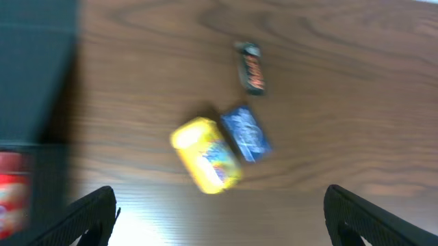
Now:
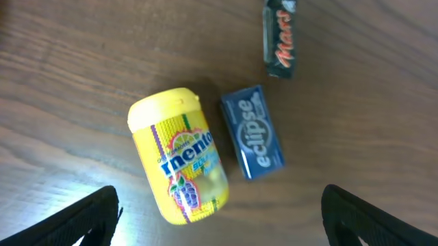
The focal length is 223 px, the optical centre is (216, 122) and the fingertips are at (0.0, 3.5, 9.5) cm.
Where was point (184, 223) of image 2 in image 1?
[218, 192]
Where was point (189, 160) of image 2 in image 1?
[215, 158]
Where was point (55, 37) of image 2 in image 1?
[118, 102]
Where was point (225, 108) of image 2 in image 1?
[224, 122]
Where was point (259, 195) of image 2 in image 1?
[261, 171]
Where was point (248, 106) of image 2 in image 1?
[238, 118]
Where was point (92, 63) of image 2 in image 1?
[141, 113]
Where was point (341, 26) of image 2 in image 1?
[290, 52]
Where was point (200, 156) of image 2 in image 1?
[221, 154]
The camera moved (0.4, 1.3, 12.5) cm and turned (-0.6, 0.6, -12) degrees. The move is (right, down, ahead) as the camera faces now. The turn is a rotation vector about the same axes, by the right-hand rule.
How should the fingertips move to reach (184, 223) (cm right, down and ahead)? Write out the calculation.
In image 1: (218, 192)
Lens distortion: small
Corrected for the turn = (218, 192) rotated by (0.6, -0.6, 12) degrees = (201, 188)
Disparity in y = 188 - 223 = -35 px
Pixels from centre = 188 - 122 = 66 px
Depth = (focal length * move down - pixels from centre * move ahead) / disparity = (223 * 1.3 - 66 * 12.5) / (-35) = (289.9 - 825) / (-35) = -535.1 / (-35) = 15.3 cm
Right of the camera = (x - centre x) * depth / focal length = (184 - 216) * 15.3 / 223 = -2.2 cm
Down from the camera = (y - centre y) * depth / focal length = (223 - 122) * 15.3 / 223 = 6.9 cm
Offset = (right, down, depth) - fingertips = (-2.2, 6.9, 15.3) - (0.0, 3.5, 9.5) = (-2.2, 3.4, 5.8) cm
Is that point where the fingertips would close? no
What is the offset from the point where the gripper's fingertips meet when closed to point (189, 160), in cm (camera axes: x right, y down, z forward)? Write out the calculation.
In image 1: (215, 158)
Lens distortion: small, but there's too little parallax to triangulate reliably
Depth: about 15.8 cm
Right of the camera = (x - centre x) * depth / focal length = (189 - 216) * 15.8 / 223 = -1.9 cm
Down from the camera = (y - centre y) * depth / focal length = (160 - 122) * 15.8 / 223 = 2.7 cm
Offset = (right, down, depth) - fingertips = (-1.9, 2.7, 15.8) - (0.0, 3.5, 9.5) = (-1.9, -0.8, 6.3) cm
Is that point where the fingertips would close? no
